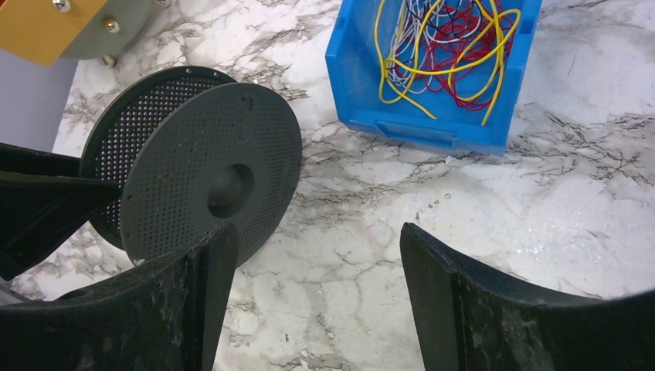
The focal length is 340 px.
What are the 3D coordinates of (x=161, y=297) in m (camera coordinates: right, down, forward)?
(-0.042, 0.028, 0.084)

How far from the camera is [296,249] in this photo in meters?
0.385

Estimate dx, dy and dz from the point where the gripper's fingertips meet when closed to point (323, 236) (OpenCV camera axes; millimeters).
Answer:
(-2, 36, 226)

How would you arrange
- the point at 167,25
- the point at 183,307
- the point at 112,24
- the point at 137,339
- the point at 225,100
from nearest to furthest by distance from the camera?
1. the point at 137,339
2. the point at 183,307
3. the point at 225,100
4. the point at 112,24
5. the point at 167,25

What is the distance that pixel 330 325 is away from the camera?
352mm

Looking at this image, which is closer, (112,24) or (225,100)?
(225,100)

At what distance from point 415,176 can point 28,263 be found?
31.8 centimetres

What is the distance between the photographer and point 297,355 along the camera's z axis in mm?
361

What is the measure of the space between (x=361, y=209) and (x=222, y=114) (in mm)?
173

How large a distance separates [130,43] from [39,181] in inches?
19.71

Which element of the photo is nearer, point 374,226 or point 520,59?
point 520,59

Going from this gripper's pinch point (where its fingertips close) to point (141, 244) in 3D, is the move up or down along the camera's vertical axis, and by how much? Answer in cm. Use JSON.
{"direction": "down", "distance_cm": 2.5}

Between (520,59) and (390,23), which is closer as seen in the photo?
(520,59)

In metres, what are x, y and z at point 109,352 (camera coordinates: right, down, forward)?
(-0.043, 0.032, 0.064)

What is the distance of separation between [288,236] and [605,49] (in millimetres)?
360

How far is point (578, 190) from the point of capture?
11.24 inches

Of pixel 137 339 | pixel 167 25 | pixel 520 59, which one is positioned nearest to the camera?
pixel 137 339

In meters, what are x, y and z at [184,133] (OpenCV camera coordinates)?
(-0.113, -0.042, 0.259)

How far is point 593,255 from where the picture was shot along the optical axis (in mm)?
273

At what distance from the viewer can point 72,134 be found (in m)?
0.620

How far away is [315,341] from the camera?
1.167ft

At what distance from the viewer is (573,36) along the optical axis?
31.0 cm

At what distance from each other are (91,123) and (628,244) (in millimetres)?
771

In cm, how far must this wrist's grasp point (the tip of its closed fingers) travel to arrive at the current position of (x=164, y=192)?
16.8

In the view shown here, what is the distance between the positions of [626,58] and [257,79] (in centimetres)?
39.8

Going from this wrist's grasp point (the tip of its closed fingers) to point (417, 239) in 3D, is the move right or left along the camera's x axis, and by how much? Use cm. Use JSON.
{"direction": "right", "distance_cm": 3.7}

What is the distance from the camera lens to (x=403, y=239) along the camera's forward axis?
0.467 feet
